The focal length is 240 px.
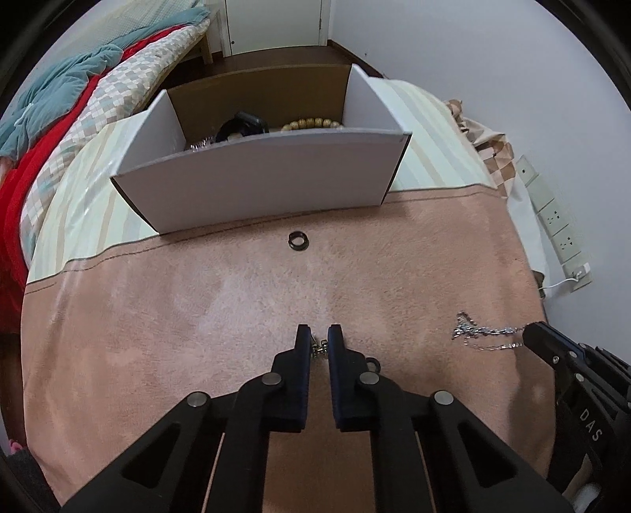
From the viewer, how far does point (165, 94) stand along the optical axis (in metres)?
0.138

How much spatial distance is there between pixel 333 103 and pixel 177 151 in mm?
155

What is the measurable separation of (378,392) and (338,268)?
0.310 feet

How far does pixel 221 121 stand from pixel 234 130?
22mm

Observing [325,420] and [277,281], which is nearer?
[325,420]

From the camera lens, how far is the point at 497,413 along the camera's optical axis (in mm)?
115

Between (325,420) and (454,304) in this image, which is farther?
(454,304)

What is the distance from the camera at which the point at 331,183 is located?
146 millimetres

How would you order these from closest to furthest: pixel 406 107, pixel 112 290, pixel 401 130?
pixel 401 130 < pixel 112 290 < pixel 406 107

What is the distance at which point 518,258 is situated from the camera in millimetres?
170

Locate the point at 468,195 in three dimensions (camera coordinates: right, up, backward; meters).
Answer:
(0.145, 0.070, -0.192)

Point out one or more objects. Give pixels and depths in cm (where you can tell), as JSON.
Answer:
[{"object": "black ring", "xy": [372, 361]}, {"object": "white box", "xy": [268, 186], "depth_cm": 13.9}, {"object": "pink blanket", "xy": [197, 316], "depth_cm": 13.7}, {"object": "small silver earring", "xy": [318, 349], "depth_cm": 13.4}]

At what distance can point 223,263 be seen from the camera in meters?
0.153

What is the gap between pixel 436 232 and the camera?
0.564 ft

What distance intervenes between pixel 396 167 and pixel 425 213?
0.058 meters

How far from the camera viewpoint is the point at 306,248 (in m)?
0.160

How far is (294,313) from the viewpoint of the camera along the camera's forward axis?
0.142 metres

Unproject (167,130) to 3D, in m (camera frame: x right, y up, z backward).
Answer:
(-0.130, 0.120, -0.156)
